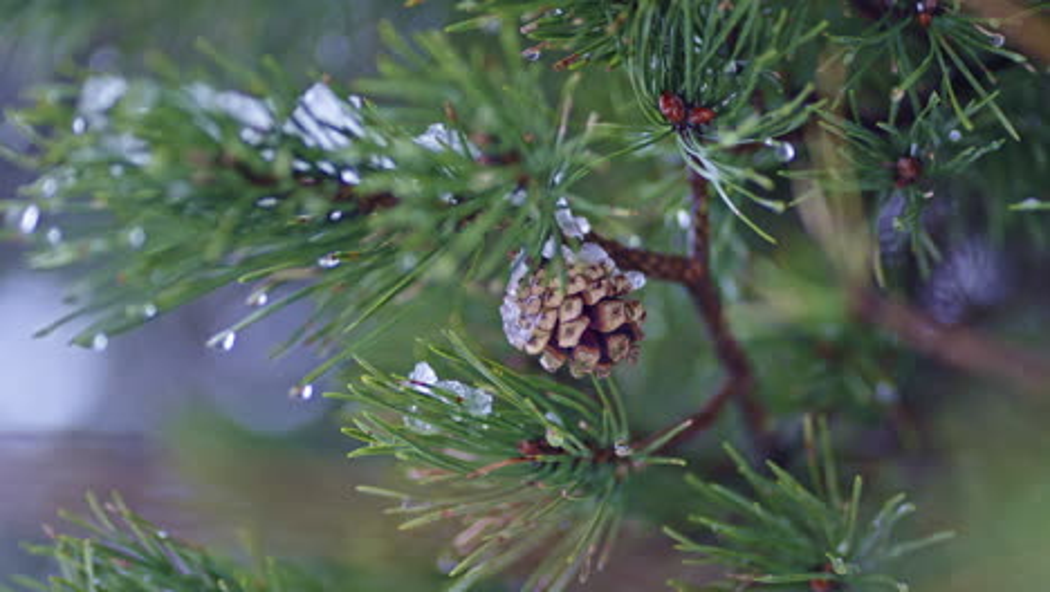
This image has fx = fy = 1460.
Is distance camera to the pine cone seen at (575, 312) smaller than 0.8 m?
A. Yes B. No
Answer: A
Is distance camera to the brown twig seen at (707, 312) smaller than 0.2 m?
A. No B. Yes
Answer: A
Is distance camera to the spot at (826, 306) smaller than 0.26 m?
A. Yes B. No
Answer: B
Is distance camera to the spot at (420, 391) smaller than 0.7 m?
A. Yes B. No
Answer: A
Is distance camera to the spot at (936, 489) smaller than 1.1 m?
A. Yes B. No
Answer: A
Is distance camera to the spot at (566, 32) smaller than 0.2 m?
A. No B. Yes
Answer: A
